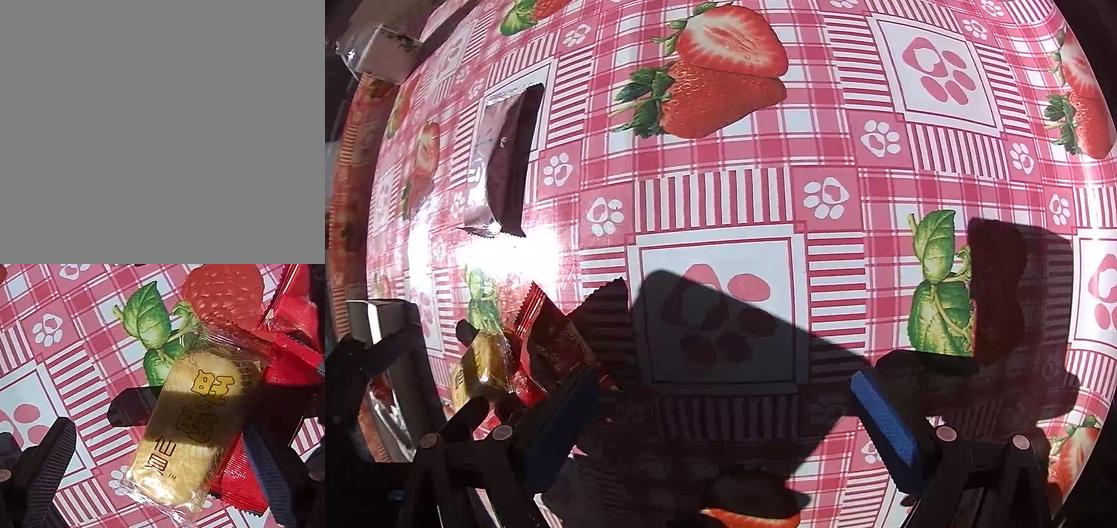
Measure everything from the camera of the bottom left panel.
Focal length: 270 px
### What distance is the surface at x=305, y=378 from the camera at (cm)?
13.2 centimetres

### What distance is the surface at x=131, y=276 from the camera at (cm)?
13.3 centimetres

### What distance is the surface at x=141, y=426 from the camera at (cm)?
13.9 centimetres

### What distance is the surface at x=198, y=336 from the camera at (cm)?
13.2 centimetres

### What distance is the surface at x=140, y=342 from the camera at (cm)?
13.6 centimetres

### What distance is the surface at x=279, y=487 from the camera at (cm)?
7.9 centimetres

